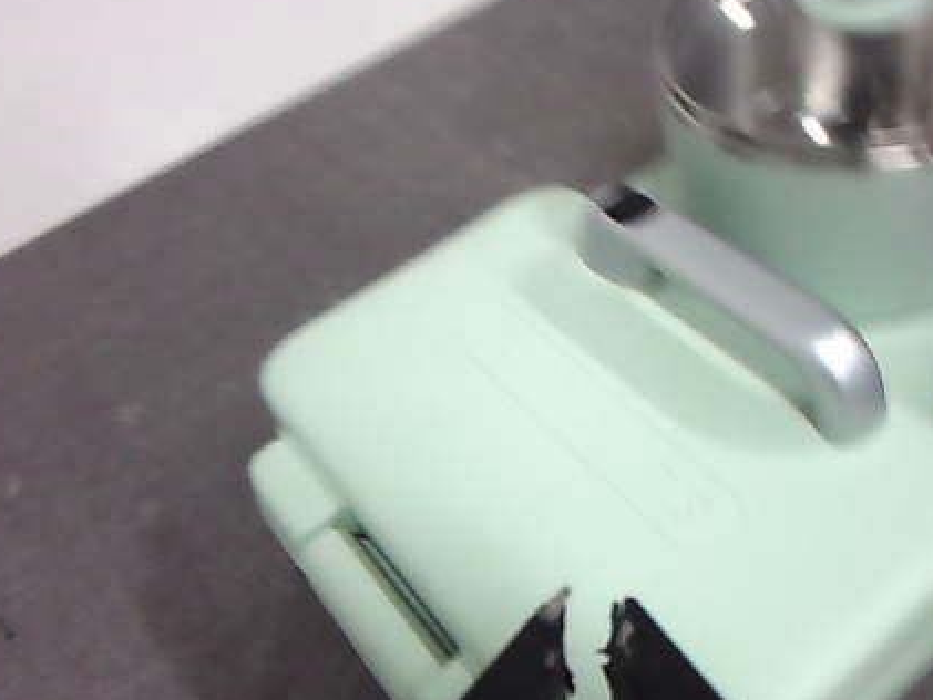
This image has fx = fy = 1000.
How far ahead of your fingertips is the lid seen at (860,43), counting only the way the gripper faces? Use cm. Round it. 31 centimeters
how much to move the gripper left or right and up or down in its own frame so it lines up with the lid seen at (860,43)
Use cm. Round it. right 10 centimeters, then up 6 centimeters
